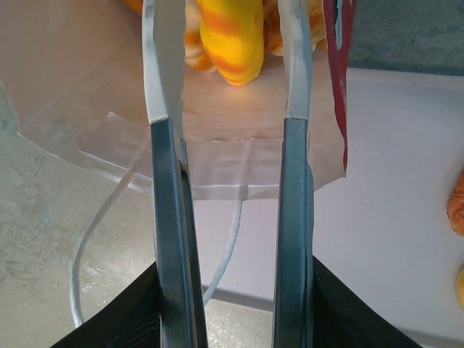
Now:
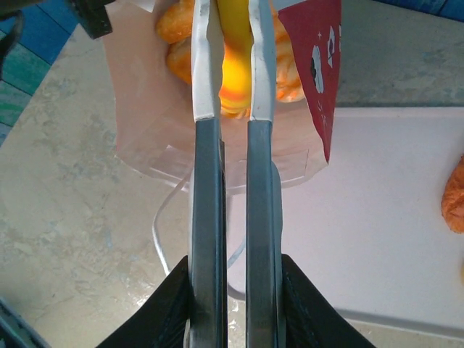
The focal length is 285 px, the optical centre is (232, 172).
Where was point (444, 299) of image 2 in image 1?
[432, 306]
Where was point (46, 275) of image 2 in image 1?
out of view
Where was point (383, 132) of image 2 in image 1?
[393, 104]
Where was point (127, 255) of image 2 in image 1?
[69, 234]
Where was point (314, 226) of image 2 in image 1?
hidden
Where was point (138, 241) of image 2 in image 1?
[81, 219]
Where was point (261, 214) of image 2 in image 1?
moved
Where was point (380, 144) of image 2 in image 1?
[386, 119]
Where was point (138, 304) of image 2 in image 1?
[83, 292]
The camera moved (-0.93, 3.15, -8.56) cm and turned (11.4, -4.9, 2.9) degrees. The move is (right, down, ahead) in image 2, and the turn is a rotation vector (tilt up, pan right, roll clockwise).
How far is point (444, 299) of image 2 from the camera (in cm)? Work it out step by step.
In image 1: (432, 306)
Lens distortion: small
With the camera's turn undone = (432, 306) rotated by (-11.4, 4.9, -2.9) degrees = (510, 384)
Shift in y = 384 - 299 = 85 px
Pixels from centre = 384 - 172 = 212 px
Depth = (focal length * move down - pixels from centre * move ahead) / shift = (285 * 3.15 - 212 * (-8.56)) / 85 = (897.75 - (-1814.72)) / 85 = 2712.47 / 85 = 31.9 cm
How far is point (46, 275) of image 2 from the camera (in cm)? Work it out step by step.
In image 1: out of view, so can't triangulate
Depth ≈ 46.5 cm
